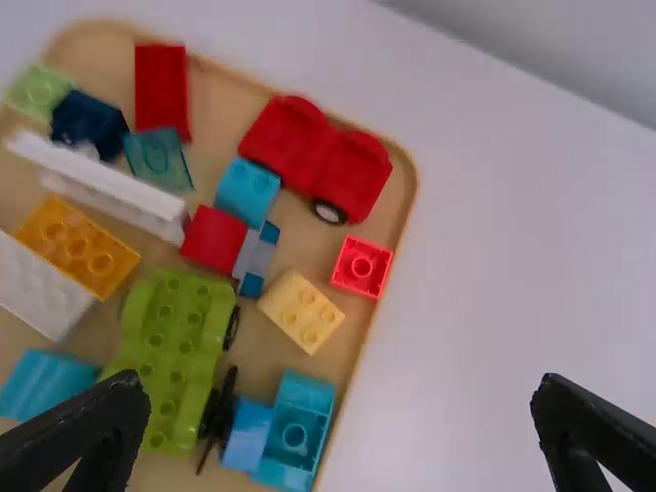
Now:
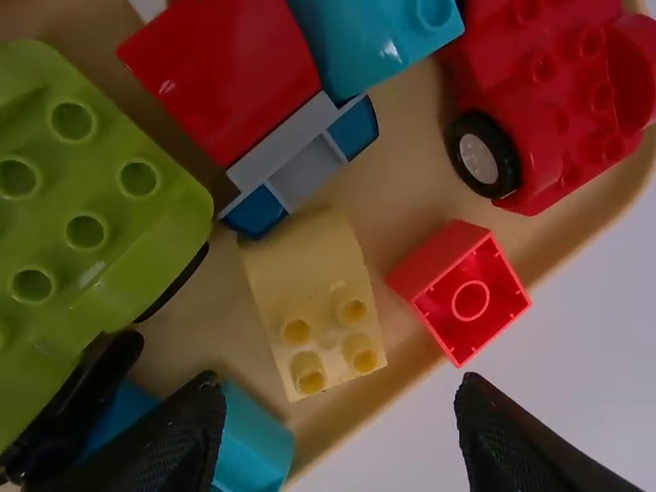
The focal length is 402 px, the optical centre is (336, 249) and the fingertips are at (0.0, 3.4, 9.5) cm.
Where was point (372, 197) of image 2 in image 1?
[297, 254]
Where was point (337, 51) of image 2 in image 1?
[245, 213]
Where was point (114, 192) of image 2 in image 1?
[196, 299]
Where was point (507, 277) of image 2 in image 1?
[369, 247]
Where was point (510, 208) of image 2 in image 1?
[352, 224]
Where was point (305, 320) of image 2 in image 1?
[293, 312]
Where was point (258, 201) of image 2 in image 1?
[249, 280]
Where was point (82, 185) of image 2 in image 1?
[186, 303]
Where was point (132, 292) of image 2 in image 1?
[217, 331]
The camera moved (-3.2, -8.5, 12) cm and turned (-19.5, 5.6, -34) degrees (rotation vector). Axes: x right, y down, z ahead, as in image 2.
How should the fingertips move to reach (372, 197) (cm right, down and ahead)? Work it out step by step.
Match in image 1: (297, 254)
Lens distortion: small
With the camera's turn undone = (297, 254) rotated by (19.5, -5.6, 34) degrees = (301, 82)
Shift in y = 82 - 197 = -115 px
Pixels from centre = 82 - 249 = -167 px
Depth = (focal length * move down - pixels from centre * move ahead) / shift = (402 * (-8.5) - (-167) * 12) / (-115) = (-3417 - (-2004)) / (-115) = -1413 / (-115) = 12.3 cm
Right of the camera = (x - centre x) * depth / focal length = (372 - 336) * 12.3 / 402 = 1.1 cm
Down from the camera = (y - centre y) * depth / focal length = (197 - 249) * 12.3 / 402 = -1.6 cm
Offset = (right, down, depth) - fingertips = (1.1, -1.6, 12.3) - (0.0, 3.4, 9.5) = (1.1, -5.0, 2.8) cm
Is that point where the fingertips would close? no
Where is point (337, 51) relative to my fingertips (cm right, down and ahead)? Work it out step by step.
Match in image 1: (245, 213)
Lens distortion: small
With the camera's turn undone = (245, 213) rotated by (19.5, -5.6, 34) degrees = (276, 4)
Shift in x = 276 - 337 = -61 px
Pixels from centre = 276 - 336 = -60 px
Depth = (focal length * move right - pixels from centre * move ahead) / shift = (402 * (-3.2) - (-60) * 12) / (-61) = (-1286.4 - (-720)) / (-61) = -566.4 / (-61) = 9.3 cm
Right of the camera = (x - centre x) * depth / focal length = (337 - 336) * 9.3 / 402 = 0.0 cm
Down from the camera = (y - centre y) * depth / focal length = (51 - 249) * 9.3 / 402 = -4.6 cm
Offset = (right, down, depth) - fingertips = (0.0, -4.6, 9.3) - (0.0, 3.4, 9.5) = (0.0, -8.0, -0.2) cm
Is that point where the fingertips would close? no
